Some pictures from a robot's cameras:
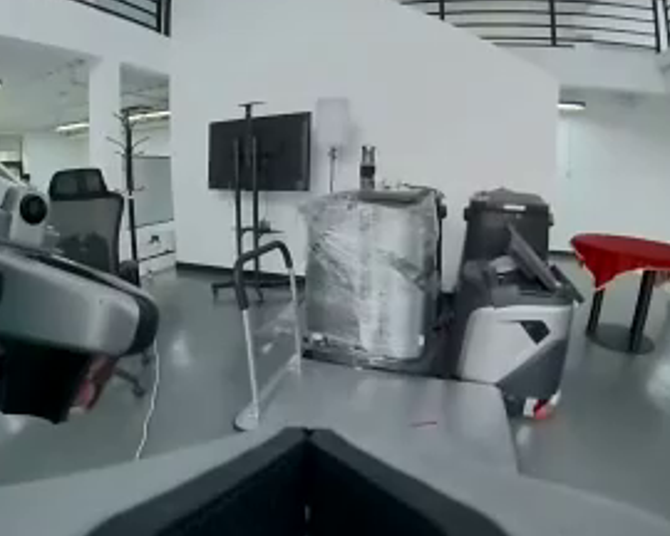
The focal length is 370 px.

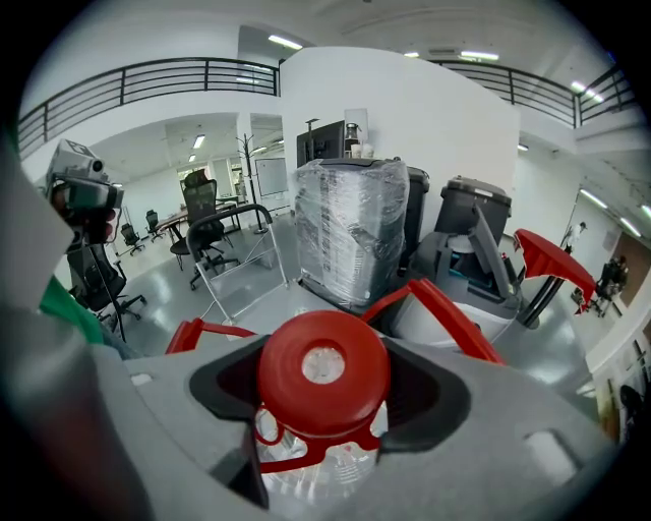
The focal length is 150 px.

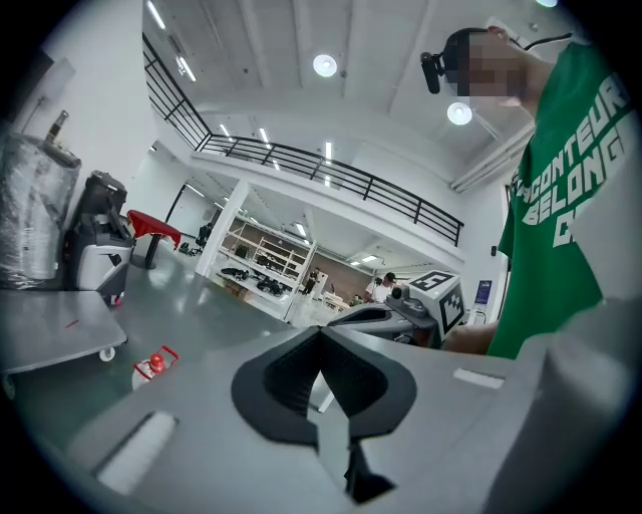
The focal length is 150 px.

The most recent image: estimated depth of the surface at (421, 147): 10 feet
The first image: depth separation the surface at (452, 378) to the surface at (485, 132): 3 feet
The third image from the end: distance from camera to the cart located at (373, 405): 5 feet
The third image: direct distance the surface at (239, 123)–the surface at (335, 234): 21 feet
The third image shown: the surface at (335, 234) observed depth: 16 feet
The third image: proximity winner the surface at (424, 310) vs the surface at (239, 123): The surface at (424, 310)
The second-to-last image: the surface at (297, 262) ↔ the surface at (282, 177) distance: 9 feet
